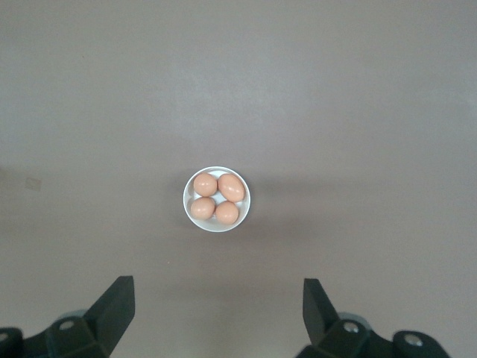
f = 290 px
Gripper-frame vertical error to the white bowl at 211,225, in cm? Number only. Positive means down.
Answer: 6.5
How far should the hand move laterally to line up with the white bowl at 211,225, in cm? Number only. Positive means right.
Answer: -3.9
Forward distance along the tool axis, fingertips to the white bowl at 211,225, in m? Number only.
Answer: 0.357
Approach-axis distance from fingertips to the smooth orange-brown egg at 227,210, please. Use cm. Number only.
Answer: 34.8
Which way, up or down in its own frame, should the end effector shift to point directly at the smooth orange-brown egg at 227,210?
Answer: down
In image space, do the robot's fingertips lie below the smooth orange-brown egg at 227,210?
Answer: yes
